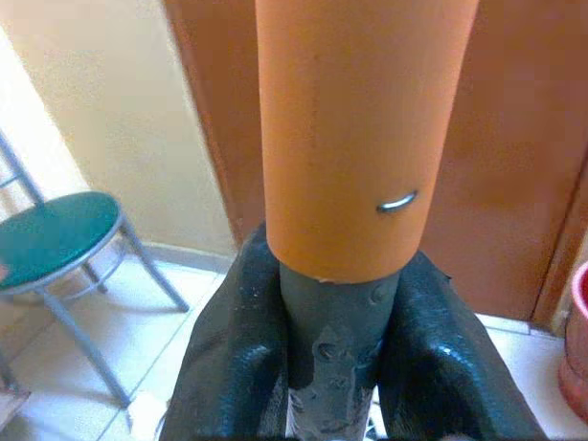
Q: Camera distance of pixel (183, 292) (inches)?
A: It's 45.9 in away.
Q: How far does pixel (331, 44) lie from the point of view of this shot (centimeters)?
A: The depth is 5.0 cm.
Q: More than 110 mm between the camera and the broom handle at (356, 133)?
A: nope
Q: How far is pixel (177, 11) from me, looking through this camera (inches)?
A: The depth is 30.8 in.
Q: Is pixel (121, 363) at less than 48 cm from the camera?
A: nope
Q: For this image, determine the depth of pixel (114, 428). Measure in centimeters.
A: 86.3 cm from the camera.
